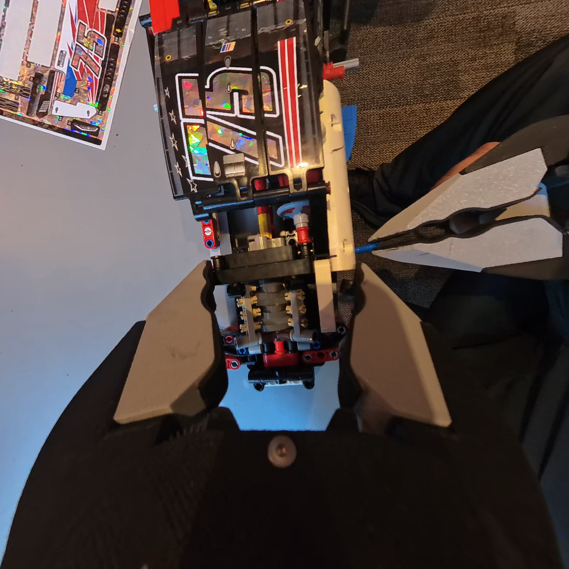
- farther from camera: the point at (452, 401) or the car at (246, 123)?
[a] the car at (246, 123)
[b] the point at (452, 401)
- [a]
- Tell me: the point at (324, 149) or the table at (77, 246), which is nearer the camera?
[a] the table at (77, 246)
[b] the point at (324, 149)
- [b]
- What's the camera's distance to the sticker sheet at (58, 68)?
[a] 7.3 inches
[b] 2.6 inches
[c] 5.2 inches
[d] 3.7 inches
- [a]
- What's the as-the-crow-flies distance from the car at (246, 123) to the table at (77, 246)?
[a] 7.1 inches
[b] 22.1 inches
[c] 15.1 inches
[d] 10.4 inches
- [a]
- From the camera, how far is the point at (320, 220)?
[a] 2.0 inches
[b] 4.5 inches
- [b]
